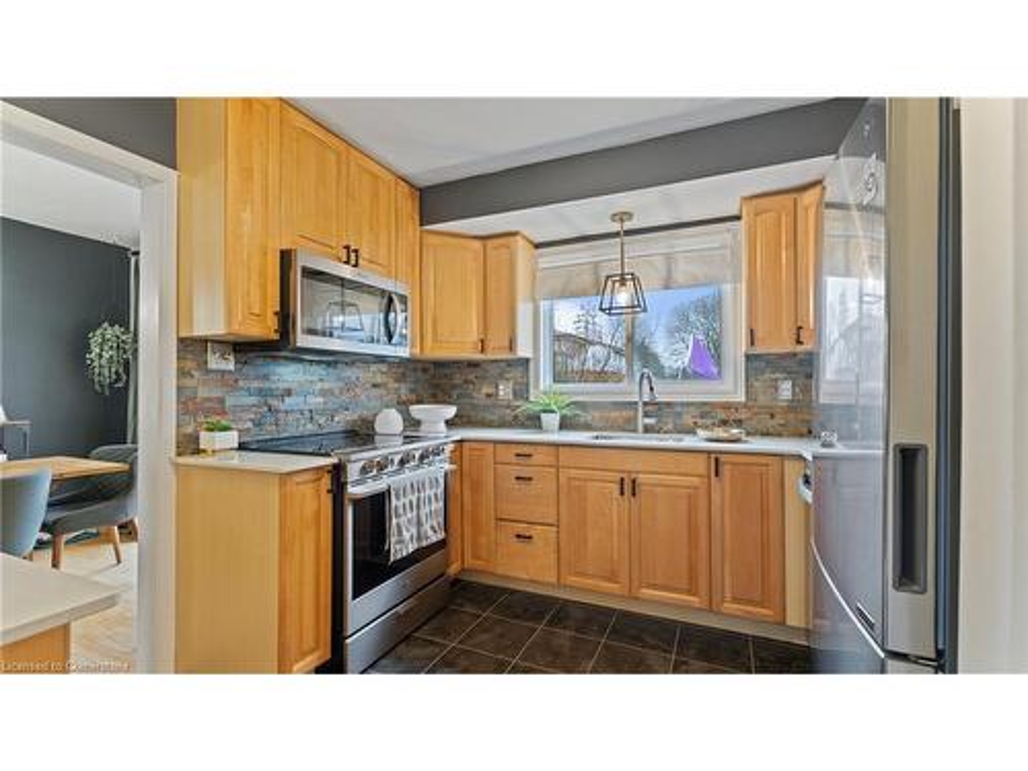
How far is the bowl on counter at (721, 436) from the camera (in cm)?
240.4
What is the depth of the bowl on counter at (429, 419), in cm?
278.7
